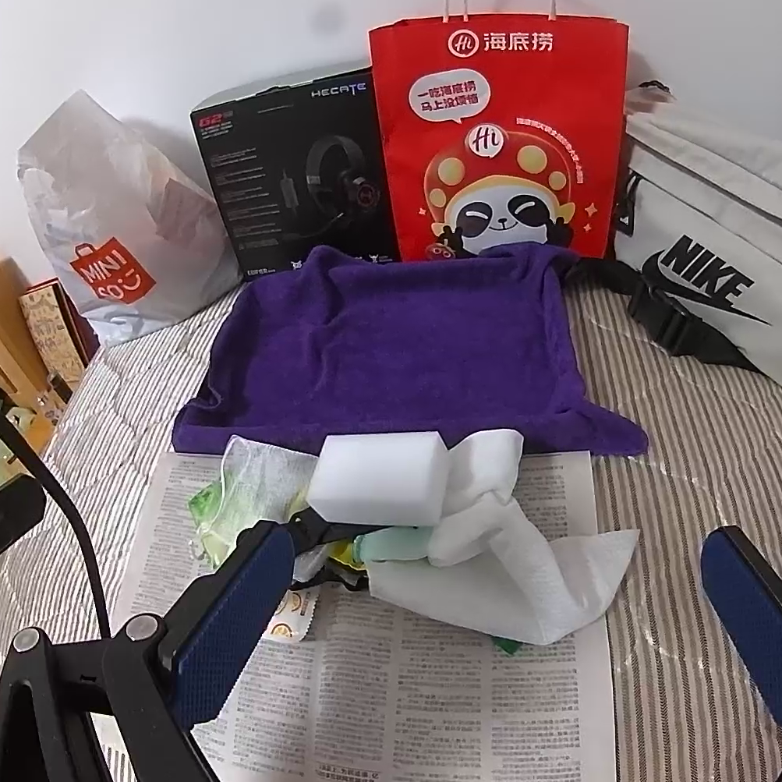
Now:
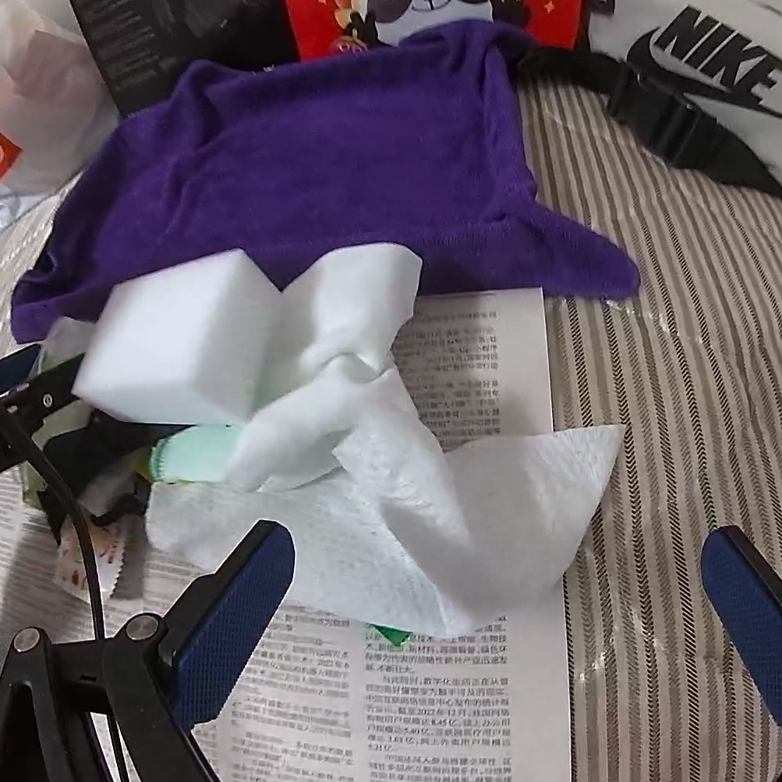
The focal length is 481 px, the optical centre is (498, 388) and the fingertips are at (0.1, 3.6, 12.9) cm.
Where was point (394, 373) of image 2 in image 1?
[515, 502]
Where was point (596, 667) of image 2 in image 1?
[626, 664]
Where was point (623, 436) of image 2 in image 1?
[638, 535]
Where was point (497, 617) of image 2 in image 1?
[569, 634]
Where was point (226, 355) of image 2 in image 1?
[433, 491]
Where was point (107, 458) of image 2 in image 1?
[308, 546]
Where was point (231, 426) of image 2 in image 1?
[420, 528]
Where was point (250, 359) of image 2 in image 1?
[441, 493]
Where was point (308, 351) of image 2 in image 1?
[469, 488]
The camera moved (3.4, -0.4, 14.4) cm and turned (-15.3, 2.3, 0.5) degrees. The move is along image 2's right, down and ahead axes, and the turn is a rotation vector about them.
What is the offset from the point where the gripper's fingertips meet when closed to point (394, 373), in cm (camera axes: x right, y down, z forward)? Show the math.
In image 1: (515, 502)
Lens distortion: small
Corrected for the turn = (515, 502) rotated by (15.3, -2.3, -0.5) degrees = (496, 371)
Disparity in x = 496 - 394 = 102 px
Pixels from centre = 496 - 498 = -2 px
Depth = (focal length * move right - pixels from centre * move ahead) / disparity = (481 * 3.4 - (-2) * 14.4) / 102 = (1635.4 - (-28.8)) / 102 = 1664.2 / 102 = 16.3 cm
Right of the camera = (x - centre x) * depth / focal length = (394 - 498) * 16.3 / 481 = -3.5 cm
Down from the camera = (y - centre y) * depth / focal length = (373 - 388) * 16.3 / 481 = -0.5 cm
Offset = (right, down, depth) - fingertips = (-3.5, -0.5, 16.3) - (0.1, 3.6, 12.9) = (-3.6, -4.1, 3.4) cm
Between the fingers? no
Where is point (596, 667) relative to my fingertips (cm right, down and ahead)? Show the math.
In image 1: (626, 664)
Lens distortion: too large to triangulate
Depth ≈ 14.9 cm
Right of the camera ≈ 3.5 cm
Down from the camera ≈ 10.0 cm
Offset = (right, down, depth) - fingertips = (3.5, 10.0, 14.9) - (0.1, 3.6, 12.9) = (3.4, 6.4, 2.0) cm
Between the fingers? no
